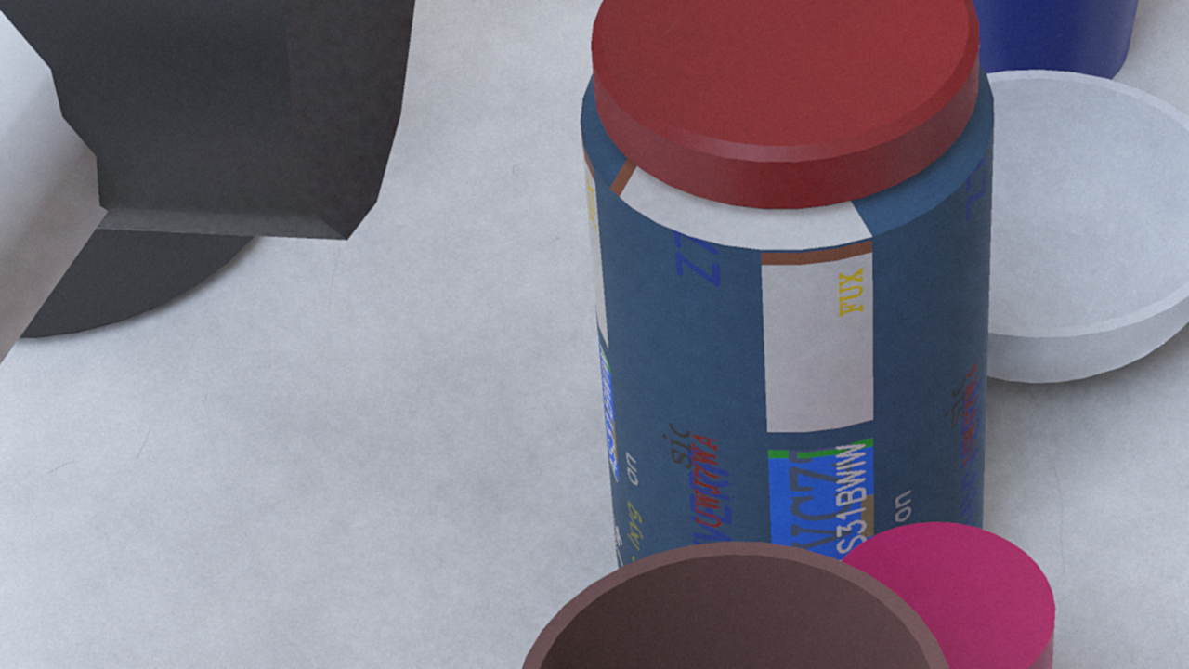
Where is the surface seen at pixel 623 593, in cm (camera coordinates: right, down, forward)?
(0.5, 4.4, 57.2)

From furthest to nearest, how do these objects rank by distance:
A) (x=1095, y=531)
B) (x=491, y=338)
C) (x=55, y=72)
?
(x=491, y=338), (x=1095, y=531), (x=55, y=72)

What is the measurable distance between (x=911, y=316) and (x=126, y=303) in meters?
0.23

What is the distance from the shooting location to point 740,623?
0.58 metres

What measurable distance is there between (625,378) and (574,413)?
104mm

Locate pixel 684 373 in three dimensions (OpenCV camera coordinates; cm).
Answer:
(1.7, 0.7, 62.9)

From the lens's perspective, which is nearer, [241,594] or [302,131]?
[302,131]

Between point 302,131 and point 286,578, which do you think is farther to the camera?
point 286,578

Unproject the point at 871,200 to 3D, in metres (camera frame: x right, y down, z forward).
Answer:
(0.049, -0.024, 0.600)

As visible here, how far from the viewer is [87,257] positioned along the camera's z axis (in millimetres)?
760

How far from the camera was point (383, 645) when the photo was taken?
705 millimetres

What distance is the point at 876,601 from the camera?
565mm

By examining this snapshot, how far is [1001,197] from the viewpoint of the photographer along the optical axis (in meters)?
0.78

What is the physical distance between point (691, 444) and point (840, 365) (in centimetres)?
3.8

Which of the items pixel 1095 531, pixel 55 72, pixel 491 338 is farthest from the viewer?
pixel 491 338

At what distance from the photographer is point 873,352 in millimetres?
620

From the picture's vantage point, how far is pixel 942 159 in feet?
1.99

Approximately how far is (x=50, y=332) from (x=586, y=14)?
167 millimetres

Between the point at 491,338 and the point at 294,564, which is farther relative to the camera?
the point at 491,338

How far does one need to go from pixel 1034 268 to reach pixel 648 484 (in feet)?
0.48

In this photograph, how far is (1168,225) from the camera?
763mm

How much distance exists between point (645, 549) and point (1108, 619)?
0.10m

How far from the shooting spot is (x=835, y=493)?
0.64 meters
